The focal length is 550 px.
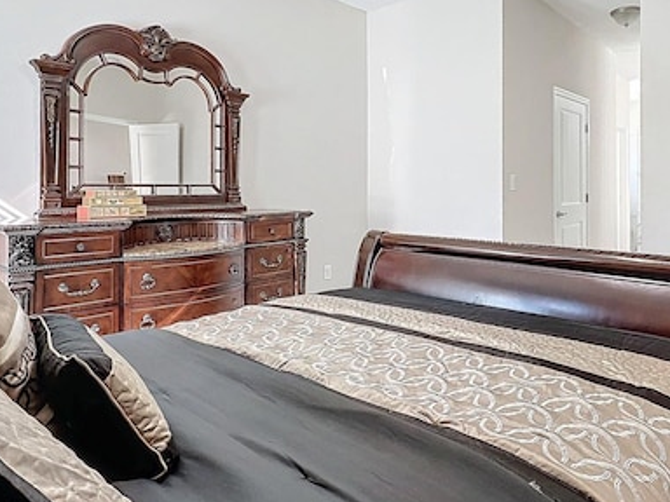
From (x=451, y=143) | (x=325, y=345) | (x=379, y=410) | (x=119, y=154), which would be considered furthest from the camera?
(x=451, y=143)

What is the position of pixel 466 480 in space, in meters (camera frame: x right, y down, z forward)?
(0.20, 0.34, 0.81)

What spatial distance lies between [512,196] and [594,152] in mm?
1965

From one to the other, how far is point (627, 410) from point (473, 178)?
10.7ft

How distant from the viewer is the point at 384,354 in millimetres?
1386

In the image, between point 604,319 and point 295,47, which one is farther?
point 295,47

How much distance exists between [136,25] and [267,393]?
310 centimetres

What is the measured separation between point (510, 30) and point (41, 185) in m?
3.25

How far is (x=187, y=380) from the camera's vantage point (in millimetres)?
1317

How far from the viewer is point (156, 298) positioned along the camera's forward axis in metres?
3.11

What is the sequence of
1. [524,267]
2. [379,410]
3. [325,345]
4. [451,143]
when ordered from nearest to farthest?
[379,410] → [325,345] → [524,267] → [451,143]

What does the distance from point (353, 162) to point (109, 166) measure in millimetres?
2007

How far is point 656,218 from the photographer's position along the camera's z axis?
123 inches

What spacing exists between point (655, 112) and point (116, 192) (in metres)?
3.28

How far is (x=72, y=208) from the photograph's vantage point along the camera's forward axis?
133 inches

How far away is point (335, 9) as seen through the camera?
15.0ft

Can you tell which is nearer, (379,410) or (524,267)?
(379,410)

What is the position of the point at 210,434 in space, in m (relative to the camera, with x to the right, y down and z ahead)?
(-0.21, 0.32, 1.04)

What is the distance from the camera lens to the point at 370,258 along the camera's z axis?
248cm

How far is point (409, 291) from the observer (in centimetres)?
223

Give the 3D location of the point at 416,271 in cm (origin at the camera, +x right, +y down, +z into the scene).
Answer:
(34, 8, 223)

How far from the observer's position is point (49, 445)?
1.98 feet

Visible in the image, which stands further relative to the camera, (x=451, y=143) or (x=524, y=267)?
(x=451, y=143)
